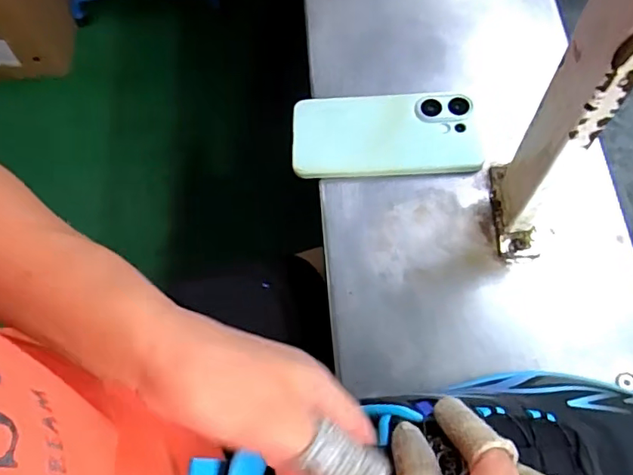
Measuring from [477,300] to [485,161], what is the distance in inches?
4.71

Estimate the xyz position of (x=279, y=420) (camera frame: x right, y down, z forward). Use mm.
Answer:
(-15, 75, 222)

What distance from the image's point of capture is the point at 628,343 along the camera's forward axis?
0.405m

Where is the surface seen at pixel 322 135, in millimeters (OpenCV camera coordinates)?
(6, -90, 479)

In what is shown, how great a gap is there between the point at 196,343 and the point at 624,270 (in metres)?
0.345

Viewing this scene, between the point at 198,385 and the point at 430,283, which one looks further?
the point at 430,283

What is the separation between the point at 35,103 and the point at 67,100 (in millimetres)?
108

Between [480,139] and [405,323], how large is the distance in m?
0.172

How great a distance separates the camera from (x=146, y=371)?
0.751ft

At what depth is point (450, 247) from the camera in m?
0.435

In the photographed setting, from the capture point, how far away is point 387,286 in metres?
0.429

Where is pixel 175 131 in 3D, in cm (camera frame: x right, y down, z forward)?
(-42.2, -31.9, 163.0)

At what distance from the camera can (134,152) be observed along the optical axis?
165.7 centimetres

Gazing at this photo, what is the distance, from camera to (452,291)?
1.384ft

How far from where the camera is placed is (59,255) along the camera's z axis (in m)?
0.250

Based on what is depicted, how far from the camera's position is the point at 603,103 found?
269 mm

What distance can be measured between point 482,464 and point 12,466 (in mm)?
182

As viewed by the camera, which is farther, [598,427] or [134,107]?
[134,107]

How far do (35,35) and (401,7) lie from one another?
1.107 m

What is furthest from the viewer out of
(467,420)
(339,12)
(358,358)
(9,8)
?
(9,8)

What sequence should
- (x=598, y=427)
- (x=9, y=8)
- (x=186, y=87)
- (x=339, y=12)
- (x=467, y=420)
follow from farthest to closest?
(x=186, y=87), (x=9, y=8), (x=339, y=12), (x=598, y=427), (x=467, y=420)

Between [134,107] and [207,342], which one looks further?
[134,107]

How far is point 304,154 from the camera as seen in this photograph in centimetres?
46.9
